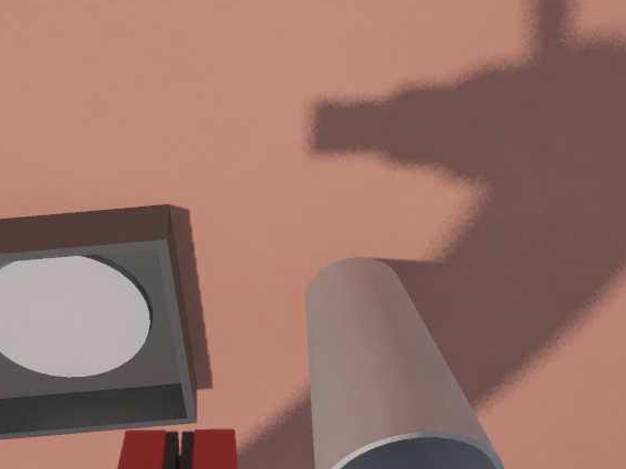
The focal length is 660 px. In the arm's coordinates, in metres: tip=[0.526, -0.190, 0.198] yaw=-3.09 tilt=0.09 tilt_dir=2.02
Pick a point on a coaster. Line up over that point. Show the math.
Coaster: pixel (65, 314)
Going straight down, the gripper lands at: (189, 89)
Error right in the image ~ -0.069 m
Error up in the image ~ -0.121 m
Image right, in the arm's axes = (cos(yaw), sin(yaw)) = (cos(-3.09), sin(-3.09)) = (-0.999, -0.052)
Image up, in the arm's axes = (-sin(yaw), cos(yaw)) = (0.052, -0.999)
Move = error right * image right + error up * image up = -0.069 * (-0.999, -0.052) + (-0.121) * (0.052, -0.999) = (0.063, 0.124) m
Target = tip + move = (0.526, -0.190) + (0.063, 0.124) = (0.589, -0.066) m
Distance to move = sqrt(0.063**2 + 0.124**2) = 0.139 m
Already lined up (within 0.02 m)? 0.139 >= 0.02, so no
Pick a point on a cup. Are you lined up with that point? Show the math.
Cup: pixel (382, 379)
Going straight down, the gripper lands at: (189, 89)
Error right in the image ~ 0.073 m
Error up in the image ~ -0.088 m
Image right, in the arm's axes = (cos(yaw), sin(yaw)) = (cos(-3.09), sin(-3.09)) = (-0.999, -0.052)
Image up, in the arm's axes = (-sin(yaw), cos(yaw)) = (0.052, -0.999)
Move = error right * image right + error up * image up = 0.073 * (-0.999, -0.052) + (-0.088) * (0.052, -0.999) = (-0.078, 0.084) m
Target = tip + move = (0.526, -0.190) + (-0.078, 0.084) = (0.448, -0.106) m
Distance to move = sqrt((-0.078)**2 + 0.084**2) = 0.115 m
Lined up (within 0.02 m)? 0.115 >= 0.02, so no
